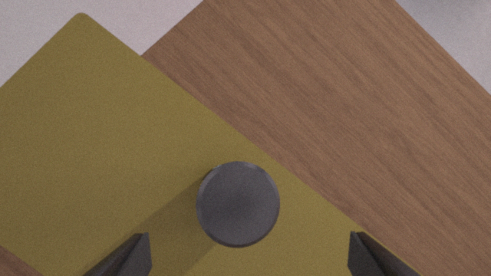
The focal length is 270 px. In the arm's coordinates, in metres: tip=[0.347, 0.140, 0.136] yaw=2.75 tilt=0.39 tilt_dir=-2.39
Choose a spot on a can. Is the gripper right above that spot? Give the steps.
Can: at (237, 204)
Where the gripper would land: (226, 209)
Error right in the image ≈ 0.010 m
Error up in the image ≈ 0.004 m
Image right, in the arm's axes = (cos(yaw), sin(yaw)) = (cos(2.75), sin(2.75)) = (-0.924, 0.382)
Image up, in the arm's axes = (-sin(yaw), cos(yaw)) = (-0.382, -0.924)
Move = error right × image right + error up × image up = 0.010 × (-0.924, 0.382) + 0.004 × (-0.382, -0.924) = (-0.011, 0.000) m
New position = tip + move = (0.347, 0.140) + (-0.011, 0.000) = (0.336, 0.140) m
Length of the move = √((-0.011)² + 0.000²) = 0.011 m
Lined up (within 0.02 m)? 0.011 < 0.02, so yes
